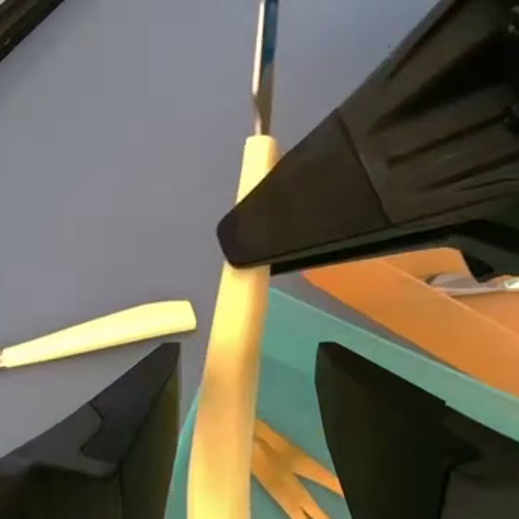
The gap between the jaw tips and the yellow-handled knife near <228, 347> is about 0.4 in.
